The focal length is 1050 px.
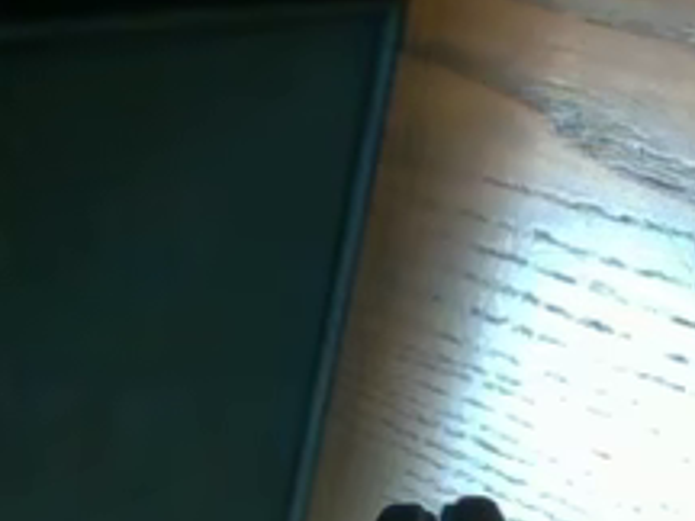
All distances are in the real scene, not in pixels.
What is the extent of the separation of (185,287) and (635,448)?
0.246 feet

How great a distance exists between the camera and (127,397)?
0.16 m

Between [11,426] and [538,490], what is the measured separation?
0.283 feet

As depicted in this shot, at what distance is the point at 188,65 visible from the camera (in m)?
0.14

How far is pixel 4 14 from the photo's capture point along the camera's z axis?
4.84 inches

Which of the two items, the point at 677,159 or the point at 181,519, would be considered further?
the point at 181,519

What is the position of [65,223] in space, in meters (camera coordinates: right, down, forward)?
(-0.037, -0.005, 0.141)

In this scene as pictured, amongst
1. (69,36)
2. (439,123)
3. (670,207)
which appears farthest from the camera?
(439,123)

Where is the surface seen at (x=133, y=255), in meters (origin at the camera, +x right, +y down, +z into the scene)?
(-0.030, -0.001, 0.152)

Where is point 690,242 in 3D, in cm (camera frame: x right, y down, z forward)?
(5.0, -0.3, 15.0)

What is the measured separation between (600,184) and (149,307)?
70 millimetres

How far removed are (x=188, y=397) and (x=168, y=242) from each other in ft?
0.10

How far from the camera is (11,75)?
0.12 meters

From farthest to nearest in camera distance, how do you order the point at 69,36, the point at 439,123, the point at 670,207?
the point at 439,123
the point at 670,207
the point at 69,36

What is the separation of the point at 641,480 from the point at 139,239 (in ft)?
0.28

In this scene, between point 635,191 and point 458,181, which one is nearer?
point 635,191

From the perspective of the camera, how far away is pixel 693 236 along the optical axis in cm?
14.9

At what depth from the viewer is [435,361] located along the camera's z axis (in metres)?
0.19

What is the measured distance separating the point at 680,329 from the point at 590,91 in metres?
0.04

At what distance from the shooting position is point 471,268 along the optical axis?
0.18 metres

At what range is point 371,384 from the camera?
0.652ft

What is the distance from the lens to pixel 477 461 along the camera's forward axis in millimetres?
187
